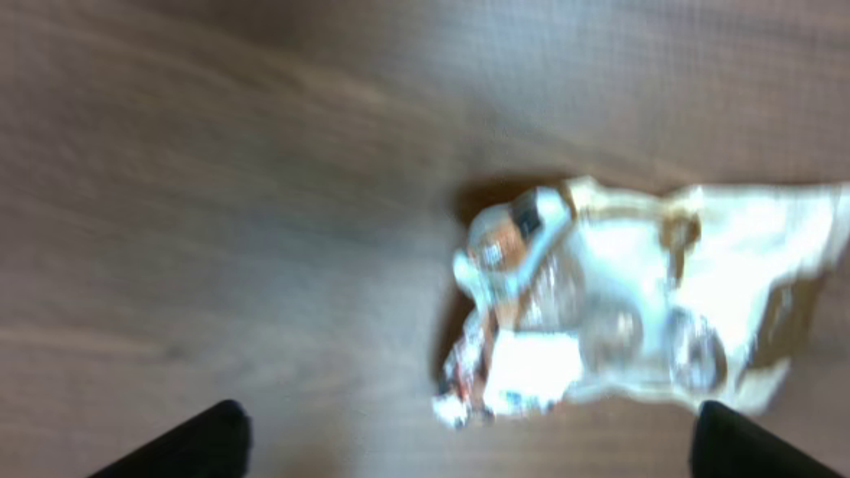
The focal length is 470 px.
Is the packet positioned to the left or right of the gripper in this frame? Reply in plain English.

The lateral correction needed for the packet is to the right.

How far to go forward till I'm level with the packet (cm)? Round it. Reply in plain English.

Depth-wise, along the approach, the packet lies in front of the fingers by 14 cm.

